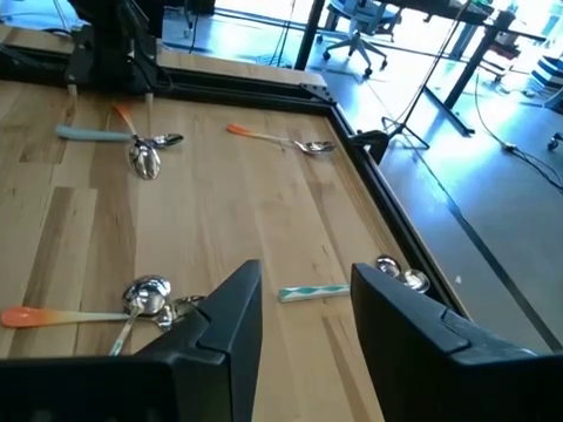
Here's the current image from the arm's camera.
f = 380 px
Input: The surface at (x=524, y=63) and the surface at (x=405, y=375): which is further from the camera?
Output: The surface at (x=524, y=63).
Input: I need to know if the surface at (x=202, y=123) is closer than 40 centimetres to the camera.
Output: No.
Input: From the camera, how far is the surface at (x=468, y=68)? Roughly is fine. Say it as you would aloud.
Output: Three hundred eighteen centimetres.
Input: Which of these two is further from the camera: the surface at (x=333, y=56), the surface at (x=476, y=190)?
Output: The surface at (x=333, y=56).
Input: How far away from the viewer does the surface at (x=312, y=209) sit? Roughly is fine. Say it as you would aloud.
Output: Fifty-one centimetres.
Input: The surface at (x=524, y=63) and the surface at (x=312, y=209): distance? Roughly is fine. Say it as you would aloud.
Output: Five hundred forty centimetres.
